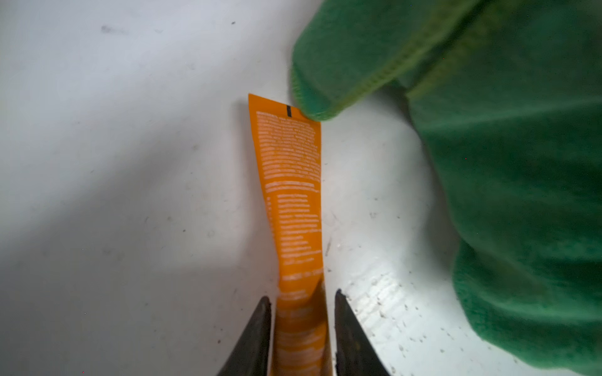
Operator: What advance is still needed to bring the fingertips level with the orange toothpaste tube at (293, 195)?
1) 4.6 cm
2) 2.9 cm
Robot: 2) 2.9 cm
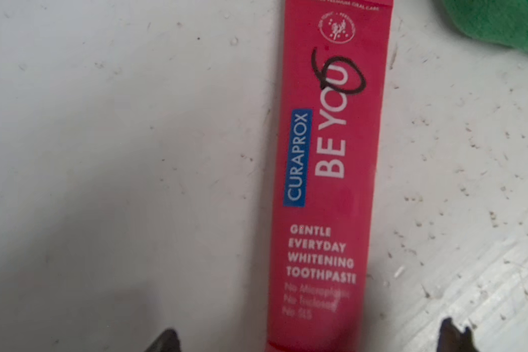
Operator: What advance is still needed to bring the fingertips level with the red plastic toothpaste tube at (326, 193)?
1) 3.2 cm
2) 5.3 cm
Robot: 1) 3.2 cm
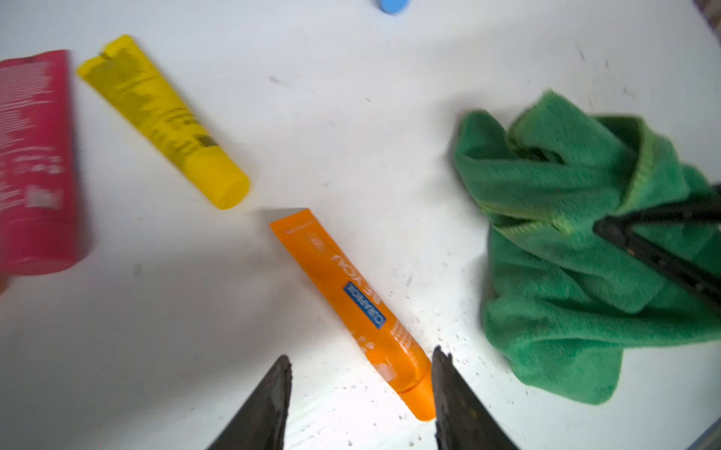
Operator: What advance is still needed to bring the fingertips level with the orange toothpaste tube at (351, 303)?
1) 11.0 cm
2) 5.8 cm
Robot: 2) 5.8 cm
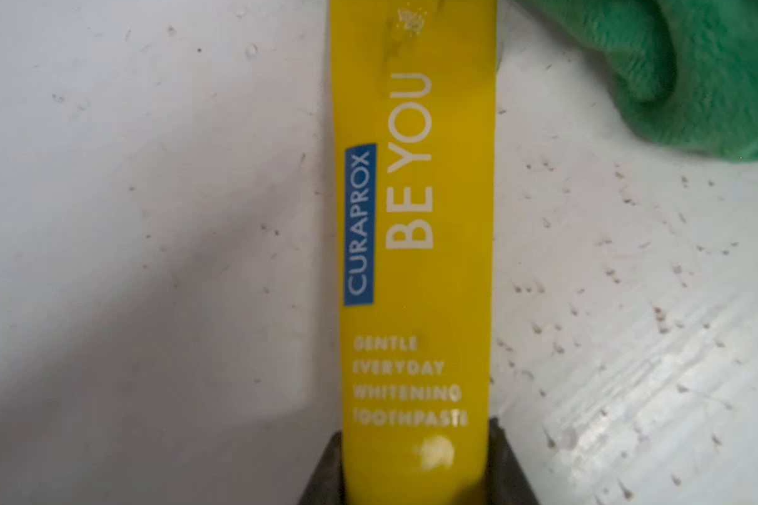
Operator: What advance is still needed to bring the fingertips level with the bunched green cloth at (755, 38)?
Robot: 1.7 cm
